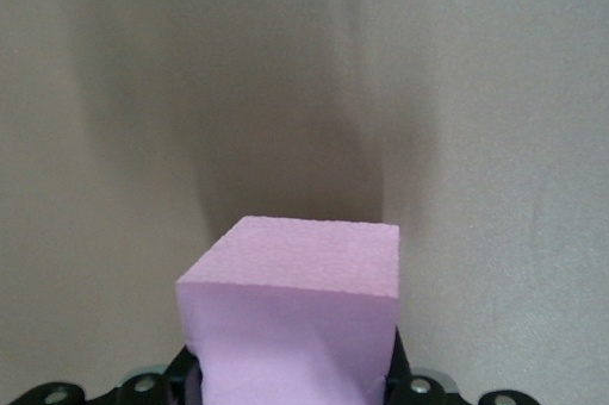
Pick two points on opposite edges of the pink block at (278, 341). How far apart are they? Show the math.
Real span ~ 5.5 cm
Endpoints: (186, 341), (392, 341)
Apparent span = 392 - 186 = 206 px
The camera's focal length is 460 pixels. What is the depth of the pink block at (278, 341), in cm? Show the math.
Distance from the camera = focal length * real span / apparent span = 460 * 5.5 / 206 = 12.3 cm
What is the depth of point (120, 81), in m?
0.195
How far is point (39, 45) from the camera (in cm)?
19.8
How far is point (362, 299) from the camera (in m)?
0.114
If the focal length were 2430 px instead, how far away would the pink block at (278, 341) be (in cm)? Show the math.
Distance from the camera = focal length * real span / apparent span = 2430 * 5.5 / 206 = 64.9 cm
